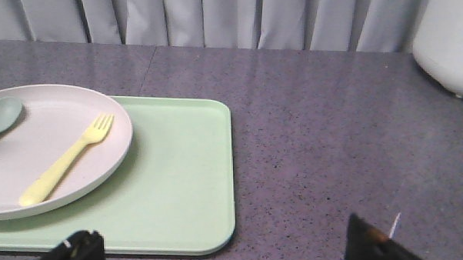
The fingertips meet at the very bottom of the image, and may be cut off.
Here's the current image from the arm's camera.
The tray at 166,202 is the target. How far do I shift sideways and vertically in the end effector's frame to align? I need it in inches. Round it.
It's 2 in left and 4 in down in the gripper's frame.
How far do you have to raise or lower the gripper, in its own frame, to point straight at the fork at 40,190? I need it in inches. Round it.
Move 4 in down.
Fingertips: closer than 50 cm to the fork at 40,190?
Yep
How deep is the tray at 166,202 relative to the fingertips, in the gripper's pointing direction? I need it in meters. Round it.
0.24 m more.
